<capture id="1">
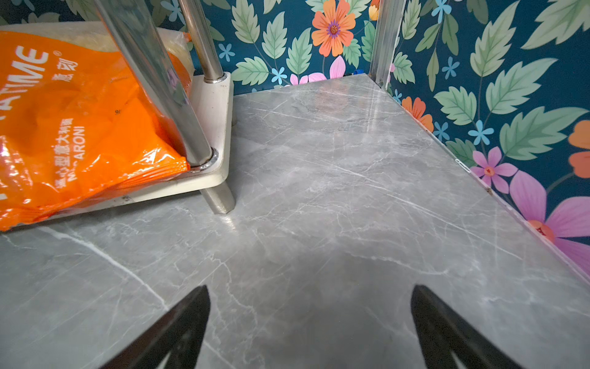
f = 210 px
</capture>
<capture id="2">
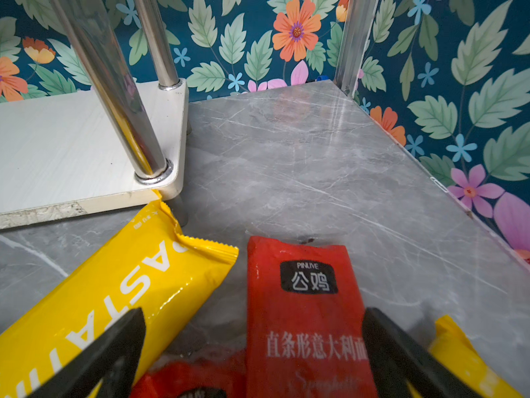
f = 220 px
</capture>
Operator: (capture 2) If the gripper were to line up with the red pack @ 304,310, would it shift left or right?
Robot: Right.
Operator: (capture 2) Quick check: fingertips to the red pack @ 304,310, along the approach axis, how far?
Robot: 3.3 cm.
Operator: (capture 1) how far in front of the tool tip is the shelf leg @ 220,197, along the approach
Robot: 11.3 cm.
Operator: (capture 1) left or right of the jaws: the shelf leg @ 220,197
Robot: Left.
